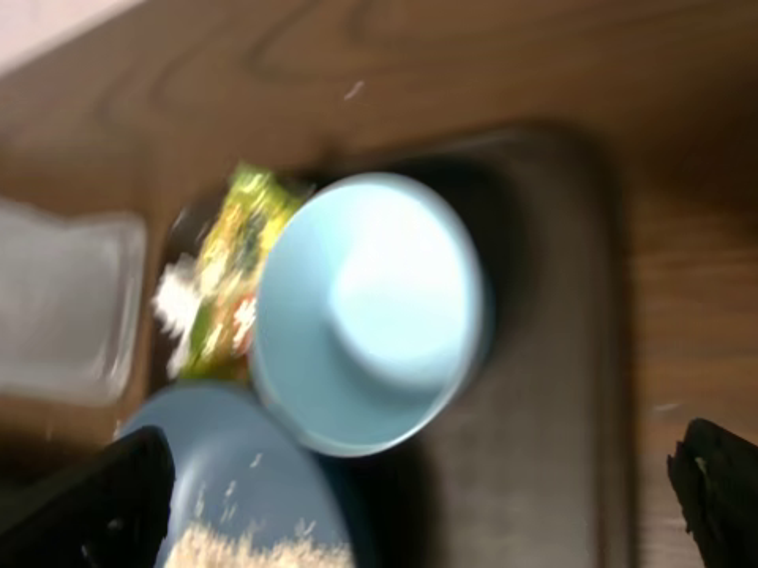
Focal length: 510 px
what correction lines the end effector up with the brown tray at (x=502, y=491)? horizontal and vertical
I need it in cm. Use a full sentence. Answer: The in-plane displacement between the gripper axis and the brown tray at (x=502, y=491) amounts to 3.8 centimetres right and 10.8 centimetres down.
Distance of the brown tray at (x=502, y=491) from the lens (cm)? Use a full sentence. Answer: Along the camera's viewing axis, the brown tray at (x=502, y=491) is 22.7 centimetres out.
